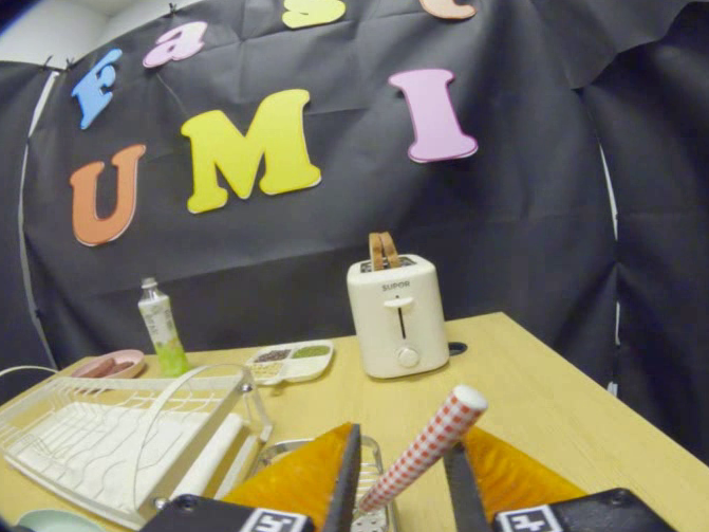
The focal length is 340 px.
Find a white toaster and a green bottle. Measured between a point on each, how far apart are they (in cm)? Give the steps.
White toaster: at (395, 293), depth ≈ 44.9 cm
Green bottle: at (155, 306), depth ≈ 50.4 cm
Difference across the image ≈ 44.5 cm
Depth difference = 50.4 − 44.9 = 5.5 cm
Distance = √(difference across the image² + depth difference²) = √(44.5² + 5.5²) = 44.8 cm
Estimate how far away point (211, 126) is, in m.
0.701
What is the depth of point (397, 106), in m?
0.734
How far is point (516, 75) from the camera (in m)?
0.720
